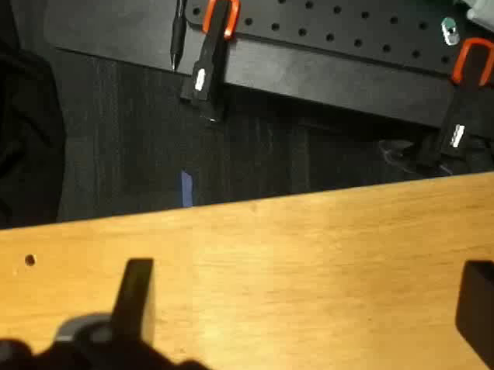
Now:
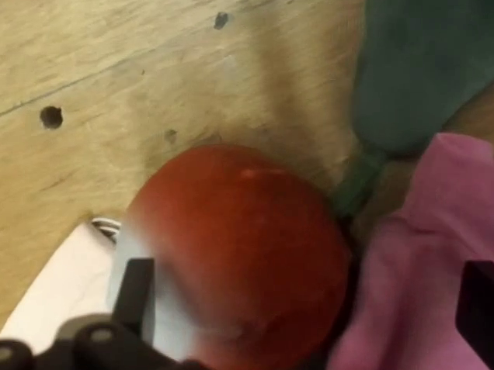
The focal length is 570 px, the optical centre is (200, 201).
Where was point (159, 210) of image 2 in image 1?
out of view
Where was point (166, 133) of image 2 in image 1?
out of view
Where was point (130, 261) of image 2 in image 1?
on the gripper
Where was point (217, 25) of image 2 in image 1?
out of view
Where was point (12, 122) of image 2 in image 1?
out of view
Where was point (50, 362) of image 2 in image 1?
on the gripper
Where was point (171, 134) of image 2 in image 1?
out of view
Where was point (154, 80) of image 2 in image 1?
out of view
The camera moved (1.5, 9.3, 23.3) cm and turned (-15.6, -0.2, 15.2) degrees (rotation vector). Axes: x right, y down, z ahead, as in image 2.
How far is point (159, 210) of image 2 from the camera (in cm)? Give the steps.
Match in image 1: out of view, so can't triangulate
Depth ~ 17.9 cm
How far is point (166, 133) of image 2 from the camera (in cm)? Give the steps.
Match in image 1: out of view, so can't triangulate
Depth ~ 22.5 cm
